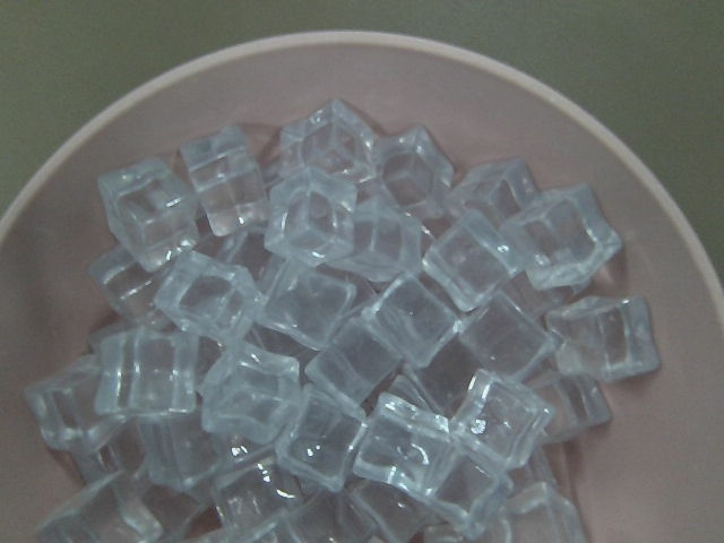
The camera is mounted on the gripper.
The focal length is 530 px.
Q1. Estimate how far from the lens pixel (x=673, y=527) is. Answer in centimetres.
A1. Its depth is about 16.0 centimetres.

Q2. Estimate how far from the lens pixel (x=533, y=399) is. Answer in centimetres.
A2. Its depth is about 16.5 centimetres.

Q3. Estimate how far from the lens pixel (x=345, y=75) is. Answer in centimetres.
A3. Its depth is about 14.8 centimetres.

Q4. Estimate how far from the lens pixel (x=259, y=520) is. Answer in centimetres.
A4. Its depth is about 16.3 centimetres.

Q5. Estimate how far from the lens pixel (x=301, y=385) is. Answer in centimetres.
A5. Its depth is about 16.5 centimetres.

